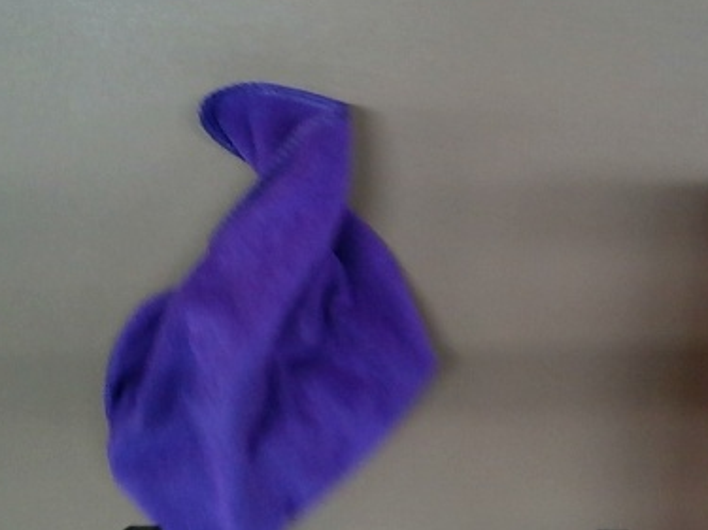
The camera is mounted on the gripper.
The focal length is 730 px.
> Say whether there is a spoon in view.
No, there isn't.
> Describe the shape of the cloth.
Twisted and narrow at the top, wider below
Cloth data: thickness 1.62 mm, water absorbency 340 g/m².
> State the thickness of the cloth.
1.62 mm
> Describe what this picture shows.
A crumpled, twisted purple cloth lies on a plain greyish-beige surface, with a dark blurry shape at the right edge.
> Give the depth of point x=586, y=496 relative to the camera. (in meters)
0.372
